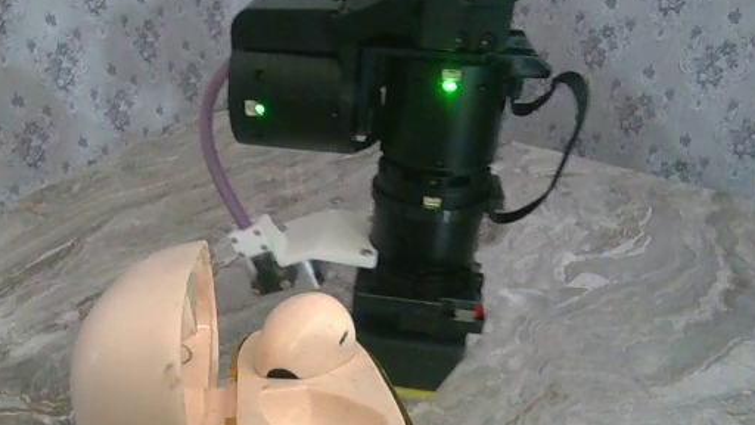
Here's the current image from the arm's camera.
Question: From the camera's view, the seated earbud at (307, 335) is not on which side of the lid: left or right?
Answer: Left.

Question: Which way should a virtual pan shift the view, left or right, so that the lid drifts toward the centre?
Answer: Left.

